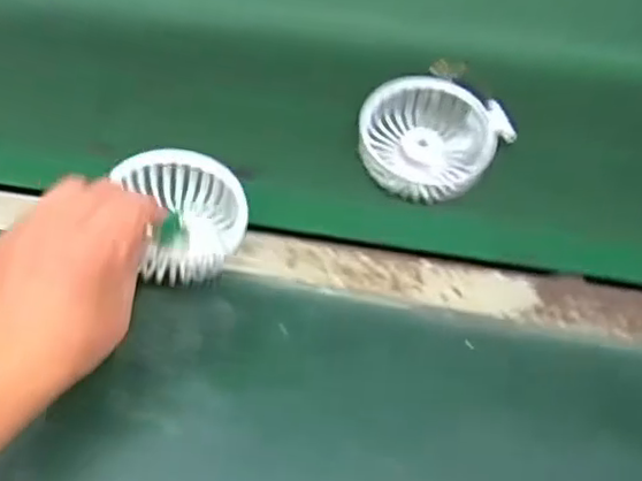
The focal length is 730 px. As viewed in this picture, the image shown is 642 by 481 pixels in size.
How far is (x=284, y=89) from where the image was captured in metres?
0.81

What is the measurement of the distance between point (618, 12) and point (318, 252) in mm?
425

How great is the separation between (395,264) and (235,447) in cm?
16.4

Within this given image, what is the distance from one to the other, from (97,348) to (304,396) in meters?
0.14

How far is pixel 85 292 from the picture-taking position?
0.34 meters

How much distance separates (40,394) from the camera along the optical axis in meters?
0.33

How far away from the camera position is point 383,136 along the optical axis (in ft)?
1.77

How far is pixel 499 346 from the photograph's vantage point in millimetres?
466

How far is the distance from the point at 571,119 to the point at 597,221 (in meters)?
0.10

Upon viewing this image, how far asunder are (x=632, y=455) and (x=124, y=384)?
1.046 feet

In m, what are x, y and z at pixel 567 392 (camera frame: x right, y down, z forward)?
(0.153, 0.097, 0.465)

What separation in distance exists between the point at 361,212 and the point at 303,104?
13.3 cm

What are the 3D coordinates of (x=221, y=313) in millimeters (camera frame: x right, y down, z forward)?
(-64, 47, 457)

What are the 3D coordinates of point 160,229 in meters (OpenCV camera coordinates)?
(-0.093, -0.006, 0.418)

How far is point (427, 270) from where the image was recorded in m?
0.49

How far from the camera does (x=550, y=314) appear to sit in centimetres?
48.5

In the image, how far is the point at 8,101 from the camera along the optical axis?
85.3 centimetres

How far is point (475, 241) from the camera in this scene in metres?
0.74
